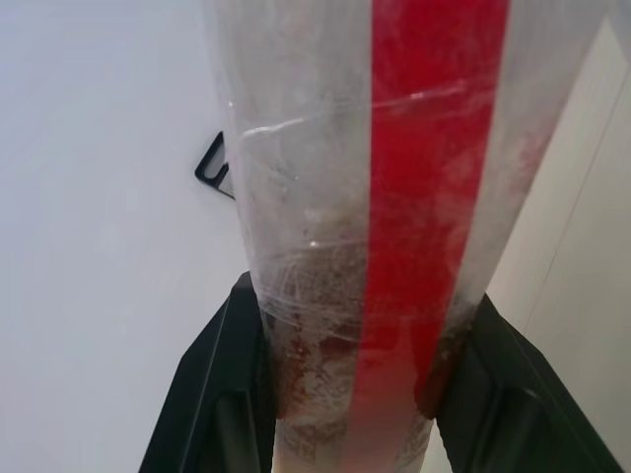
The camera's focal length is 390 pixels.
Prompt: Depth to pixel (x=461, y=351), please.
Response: 6.7 cm.

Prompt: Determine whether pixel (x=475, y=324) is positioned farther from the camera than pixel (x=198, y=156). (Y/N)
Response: N.

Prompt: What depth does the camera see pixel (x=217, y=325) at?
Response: 6.6 cm.

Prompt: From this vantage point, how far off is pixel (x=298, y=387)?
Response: 6.8 cm.

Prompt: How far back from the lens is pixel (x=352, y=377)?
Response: 6.5 cm.

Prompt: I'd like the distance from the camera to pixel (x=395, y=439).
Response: 7.5 cm.

